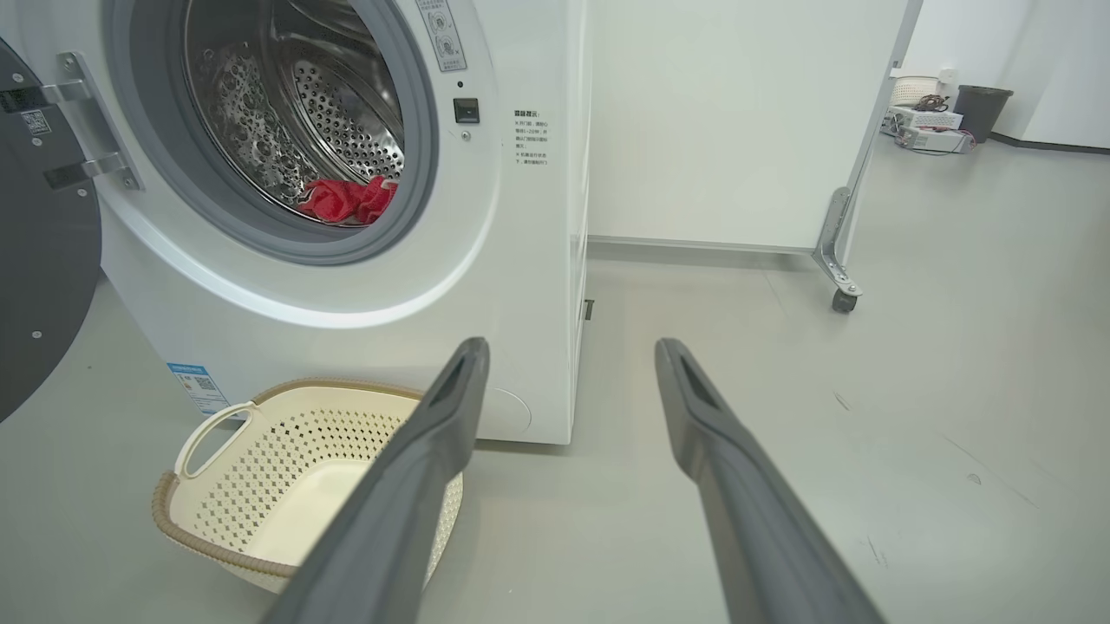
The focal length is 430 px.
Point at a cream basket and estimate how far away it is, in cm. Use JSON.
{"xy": [244, 510], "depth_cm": 46.7}
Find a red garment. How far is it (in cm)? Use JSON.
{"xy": [341, 198], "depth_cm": 48.4}
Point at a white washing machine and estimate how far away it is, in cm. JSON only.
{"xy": [244, 98], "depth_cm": 59.7}
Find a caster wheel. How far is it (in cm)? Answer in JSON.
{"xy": [842, 300], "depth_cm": 87.0}
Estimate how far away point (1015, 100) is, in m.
2.035
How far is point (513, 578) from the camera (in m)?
0.453
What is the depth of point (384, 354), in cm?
49.7
